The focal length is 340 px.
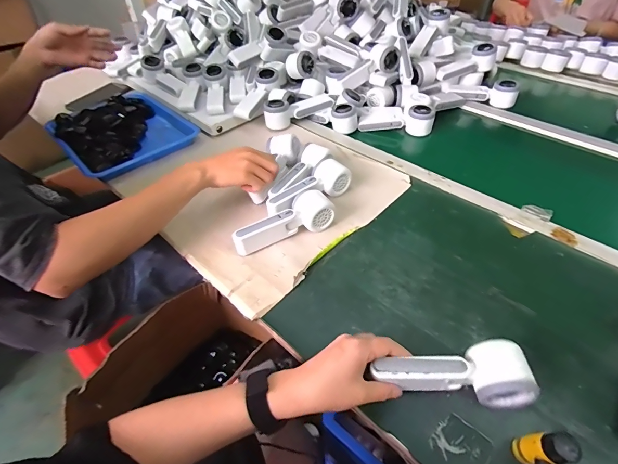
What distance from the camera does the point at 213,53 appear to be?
945 mm

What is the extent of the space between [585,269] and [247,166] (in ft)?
1.73

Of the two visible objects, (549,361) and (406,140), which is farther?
(406,140)

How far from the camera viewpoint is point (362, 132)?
0.81 metres

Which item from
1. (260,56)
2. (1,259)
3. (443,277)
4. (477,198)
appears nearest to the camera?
(1,259)

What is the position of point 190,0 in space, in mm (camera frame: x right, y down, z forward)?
(-376, -733, 1076)

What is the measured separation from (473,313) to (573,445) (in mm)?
185

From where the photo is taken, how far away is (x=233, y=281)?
19.75 inches

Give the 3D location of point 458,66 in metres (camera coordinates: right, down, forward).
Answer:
(0.388, -0.430, 0.885)

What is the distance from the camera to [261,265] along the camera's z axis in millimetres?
527

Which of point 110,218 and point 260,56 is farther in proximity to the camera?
point 260,56

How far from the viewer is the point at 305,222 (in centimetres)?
54.6

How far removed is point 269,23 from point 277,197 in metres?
0.70

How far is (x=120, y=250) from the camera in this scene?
1.559 feet

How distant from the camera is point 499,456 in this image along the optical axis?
13.40 inches

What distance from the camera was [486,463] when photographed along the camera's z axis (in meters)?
0.34

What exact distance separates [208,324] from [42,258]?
63.1cm

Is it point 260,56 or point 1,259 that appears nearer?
point 1,259

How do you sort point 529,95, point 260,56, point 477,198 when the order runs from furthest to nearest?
point 529,95, point 260,56, point 477,198

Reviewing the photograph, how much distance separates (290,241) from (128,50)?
2.804ft

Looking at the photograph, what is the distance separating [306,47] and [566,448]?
917 millimetres

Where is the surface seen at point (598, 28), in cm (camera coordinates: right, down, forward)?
(110.5, -77.7, 129.7)

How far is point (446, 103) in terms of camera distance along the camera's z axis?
0.83 metres
